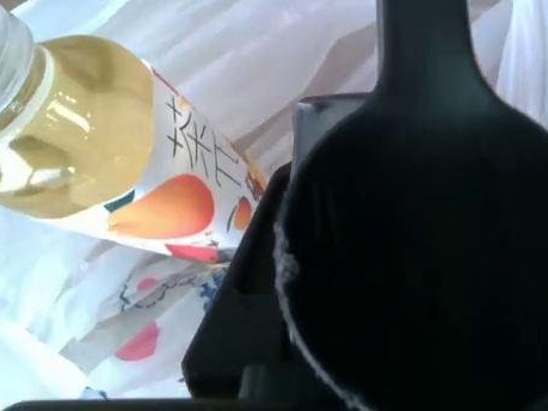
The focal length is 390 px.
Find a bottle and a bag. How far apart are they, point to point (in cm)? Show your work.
Bottle: at (97, 154), depth ≈ 11.8 cm
Bag: at (73, 302), depth ≈ 24.2 cm
Gap across the image ≈ 12.0 cm
Depth gap = 24.2 - 11.8 = 12.4 cm
Total distance = √(gap across the image² + depth gap²) = √(12.0² + 12.4²) = 17.3 cm
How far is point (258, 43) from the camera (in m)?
0.216
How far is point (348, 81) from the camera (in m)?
0.265
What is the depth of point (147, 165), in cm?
13.2
